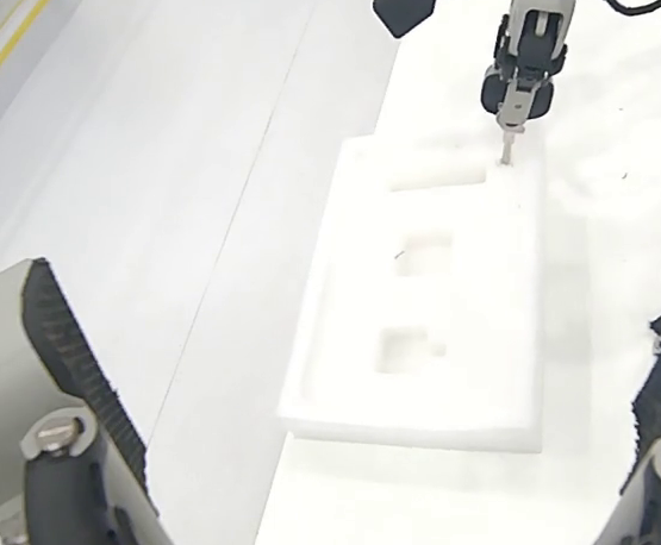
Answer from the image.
Distance of pixel [244, 164] relative to pixel [590, 193]? Use cm.

130.5 centimeters.

is pixel [158, 56] nearer to camera compared to pixel [590, 193]
Write 1 for yes and 0 for no.

0

Tell me how far into the scene pixel [543, 215] sits, measured from the camera. Use cm.

46.3 centimeters.

what depth is pixel [500, 357] at
Use cm.

40.7 centimeters.

What's the depth of pixel [244, 164] in this frame? Use cm.

168.4 centimeters.

How far does pixel [638, 112] lie from the point of view of this shot? Use cm.

52.0 centimeters.

How far into the scene is pixel [157, 298], counting from the camera? Use cm.

152.5 centimeters.

